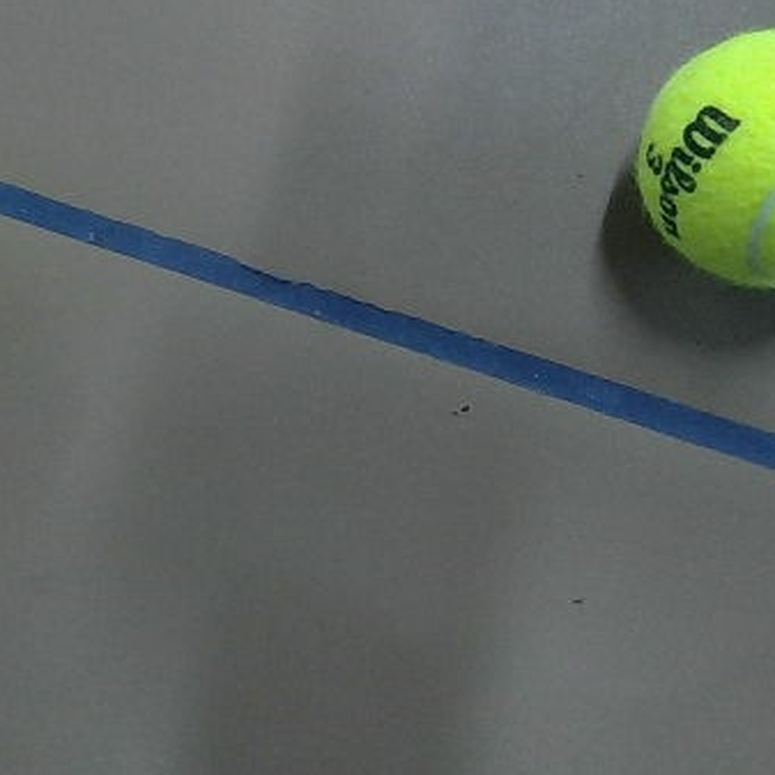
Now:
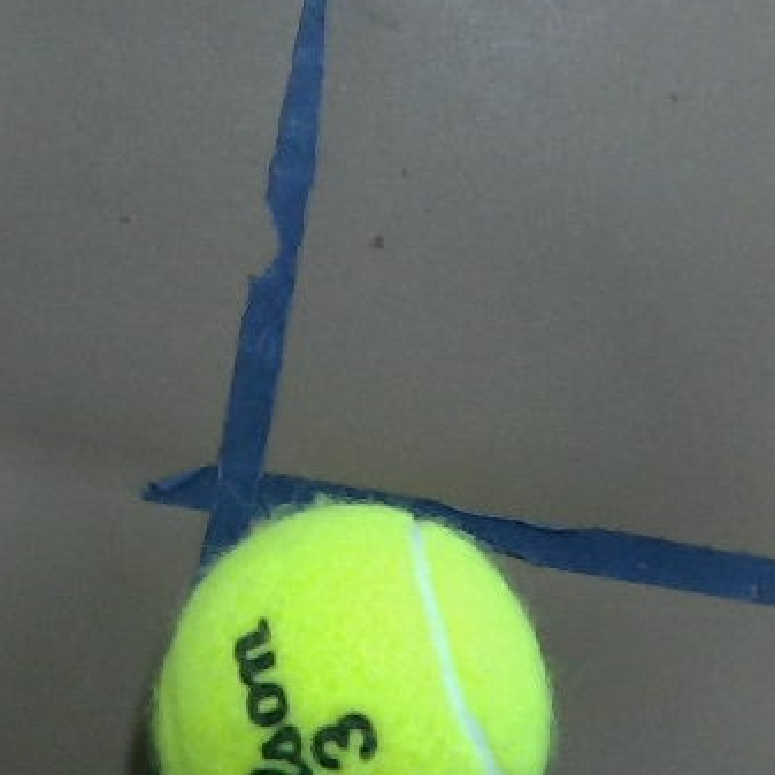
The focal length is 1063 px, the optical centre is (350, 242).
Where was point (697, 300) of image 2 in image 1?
[94, 47]
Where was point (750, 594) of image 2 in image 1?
[87, 238]
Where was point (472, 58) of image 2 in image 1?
out of view
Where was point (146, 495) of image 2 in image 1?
out of view
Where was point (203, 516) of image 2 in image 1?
out of view
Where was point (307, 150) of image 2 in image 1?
out of view
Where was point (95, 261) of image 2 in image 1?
out of view
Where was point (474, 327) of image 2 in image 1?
out of view
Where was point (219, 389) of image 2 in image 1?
out of view
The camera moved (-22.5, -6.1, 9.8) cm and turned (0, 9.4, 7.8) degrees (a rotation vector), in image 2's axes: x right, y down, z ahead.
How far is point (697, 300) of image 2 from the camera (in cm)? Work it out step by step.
In image 1: (94, 47)
Lens distortion: small
With the camera's turn undone = (94, 47) rotated by (0, -9.4, -7.8) degrees = (-126, 87)
Disparity in x = -126 - 697 = -823 px
Pixels from centre = -126 - 350 = -476 px
Depth = (focal length · move right - pixels from centre · move ahead) / disparity = (1063 · (-22.5) - (-476) · 9.8) / (-823) = (-23917.5 - (-4664.8)) / (-823) = -19252.7 / (-823) = 23.4 cm
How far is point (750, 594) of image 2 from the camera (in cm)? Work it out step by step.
In image 1: (87, 238)
Lens distortion: small
With the camera's turn undone = (87, 238) rotated by (0, -9.4, -7.8) degrees = (-105, 288)
Disparity in x = -105 - 750 = -855 px
Pixels from centre = -105 - 350 = -455 px
Depth = (focal length · move right - pixels from centre · move ahead) / disparity = (1063 · (-22.5) - (-455) · 9.8) / (-855) = (-23917.5 - (-4459)) / (-855) = -19458.5 / (-855) = 22.8 cm
